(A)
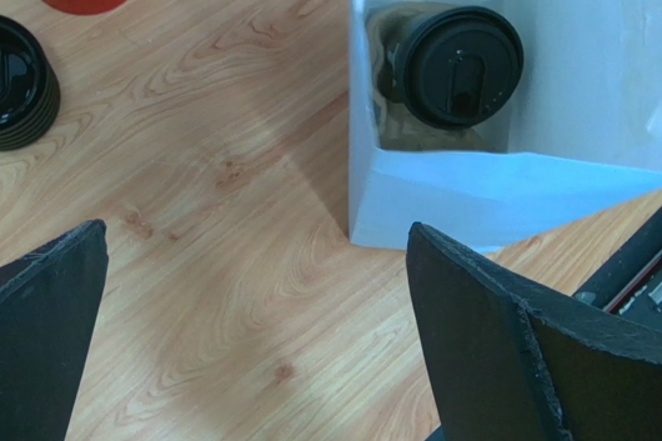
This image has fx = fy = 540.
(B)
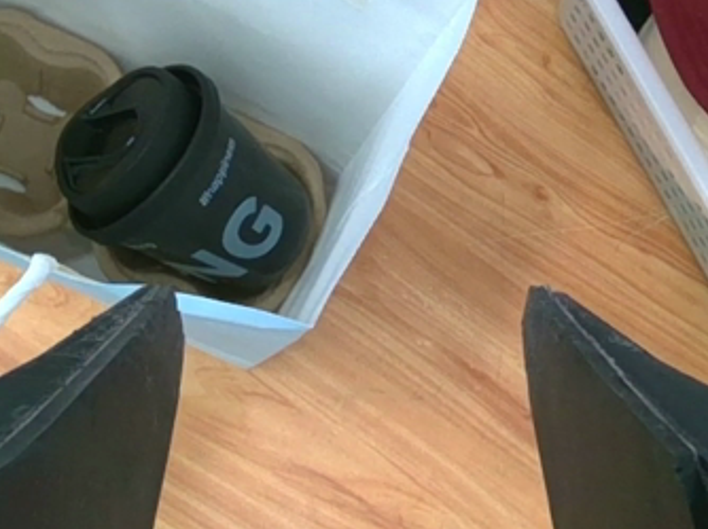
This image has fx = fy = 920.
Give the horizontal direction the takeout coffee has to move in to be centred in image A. left
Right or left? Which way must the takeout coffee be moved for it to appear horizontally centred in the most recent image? right
